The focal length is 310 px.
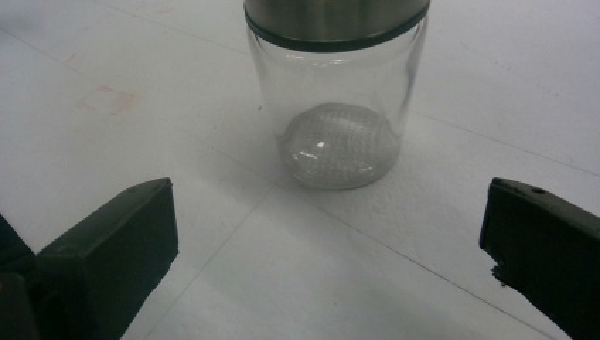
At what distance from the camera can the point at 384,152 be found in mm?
183

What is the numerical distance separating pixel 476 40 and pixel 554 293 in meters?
0.228

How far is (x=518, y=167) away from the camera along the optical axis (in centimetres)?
16.7

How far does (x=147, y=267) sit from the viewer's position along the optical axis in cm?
7.3

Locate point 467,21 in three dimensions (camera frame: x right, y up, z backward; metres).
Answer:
(0.141, 0.124, -0.256)

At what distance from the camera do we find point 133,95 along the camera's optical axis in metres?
0.247

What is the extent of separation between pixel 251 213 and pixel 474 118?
0.488 ft

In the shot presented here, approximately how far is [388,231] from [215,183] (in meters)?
0.102

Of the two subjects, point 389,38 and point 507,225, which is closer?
point 507,225

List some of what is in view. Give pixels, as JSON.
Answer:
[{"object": "jar", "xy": [337, 99]}]

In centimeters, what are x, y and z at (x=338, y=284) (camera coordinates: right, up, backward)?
(1.8, -5.3, -14.2)

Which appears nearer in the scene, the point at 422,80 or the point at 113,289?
the point at 113,289

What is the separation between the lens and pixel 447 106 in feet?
0.655

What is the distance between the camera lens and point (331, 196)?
0.170 meters

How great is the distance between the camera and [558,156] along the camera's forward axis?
6.63 inches

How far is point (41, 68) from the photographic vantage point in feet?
0.946

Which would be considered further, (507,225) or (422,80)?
(422,80)

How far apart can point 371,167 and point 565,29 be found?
0.666 feet
